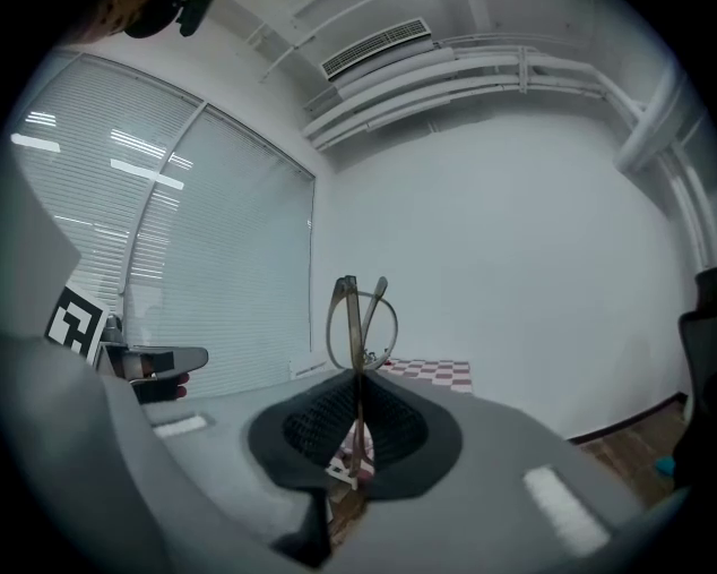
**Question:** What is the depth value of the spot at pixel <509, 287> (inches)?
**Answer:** 32.2 inches

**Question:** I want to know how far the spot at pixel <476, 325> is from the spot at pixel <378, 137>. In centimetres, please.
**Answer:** 191.5 centimetres

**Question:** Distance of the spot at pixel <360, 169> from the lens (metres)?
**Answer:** 1.487 metres

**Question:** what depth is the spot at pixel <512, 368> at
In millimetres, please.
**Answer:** 749 millimetres

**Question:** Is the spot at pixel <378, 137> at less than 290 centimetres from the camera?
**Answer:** yes

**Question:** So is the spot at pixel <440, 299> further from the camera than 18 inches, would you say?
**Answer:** yes

